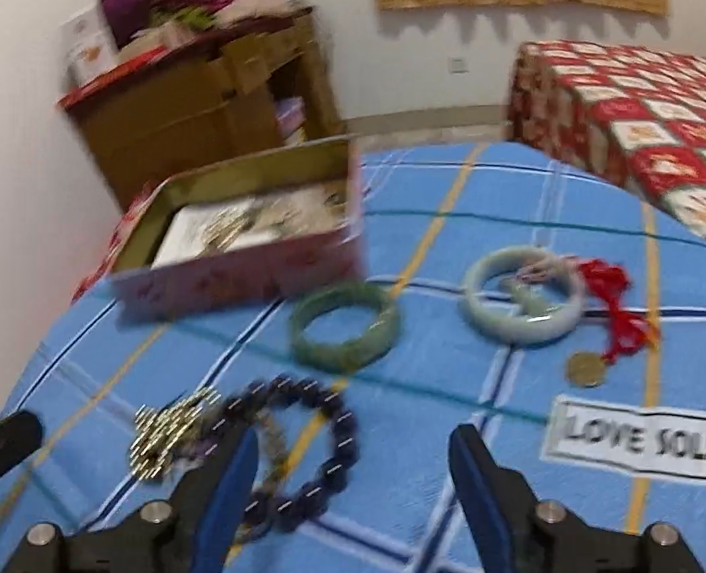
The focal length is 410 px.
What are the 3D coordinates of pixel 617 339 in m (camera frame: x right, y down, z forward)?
(0.139, 0.025, 0.183)

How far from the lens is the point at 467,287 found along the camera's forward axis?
23.2 centimetres

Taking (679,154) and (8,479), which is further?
(679,154)

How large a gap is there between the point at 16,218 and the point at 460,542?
133.0 cm

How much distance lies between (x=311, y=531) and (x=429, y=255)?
19.1 centimetres

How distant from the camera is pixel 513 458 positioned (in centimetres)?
15.8

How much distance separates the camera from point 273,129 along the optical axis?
1.34 m

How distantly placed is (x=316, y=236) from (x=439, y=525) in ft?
0.57

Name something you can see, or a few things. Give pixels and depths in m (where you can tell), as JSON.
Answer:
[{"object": "pale bangle", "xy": [525, 295]}, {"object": "open pink tin box", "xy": [252, 265], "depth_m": 0.267}, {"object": "dark purple bead bracelet", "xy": [306, 445]}, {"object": "gold-bead chain", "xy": [168, 432]}, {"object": "green bangle", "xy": [345, 327]}, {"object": "coin", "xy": [586, 369], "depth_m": 0.181}]

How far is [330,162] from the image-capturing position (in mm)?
372

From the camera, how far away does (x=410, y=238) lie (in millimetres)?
299

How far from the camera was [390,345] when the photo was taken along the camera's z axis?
0.23m

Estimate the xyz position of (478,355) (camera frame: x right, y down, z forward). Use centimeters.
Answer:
(6.6, 3.6, 20.8)

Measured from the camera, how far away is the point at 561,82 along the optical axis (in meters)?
0.66

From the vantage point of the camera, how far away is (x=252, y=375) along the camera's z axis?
233 mm

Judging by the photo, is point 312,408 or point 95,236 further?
point 95,236

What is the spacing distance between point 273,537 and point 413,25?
218.2cm

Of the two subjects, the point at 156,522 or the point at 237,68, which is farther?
the point at 237,68
